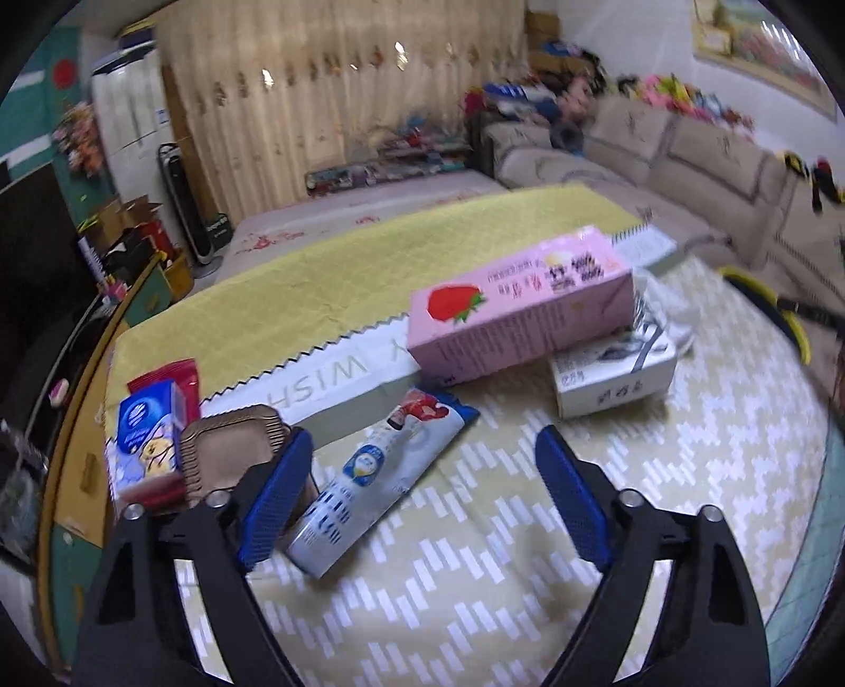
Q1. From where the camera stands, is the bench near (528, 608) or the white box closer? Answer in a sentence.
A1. I'd say the bench.

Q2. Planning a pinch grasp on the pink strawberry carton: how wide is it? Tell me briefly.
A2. Approximately 58 mm.

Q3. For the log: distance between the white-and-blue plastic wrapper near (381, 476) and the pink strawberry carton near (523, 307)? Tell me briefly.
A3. 98 mm

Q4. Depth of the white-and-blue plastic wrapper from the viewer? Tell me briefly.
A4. 130 mm.

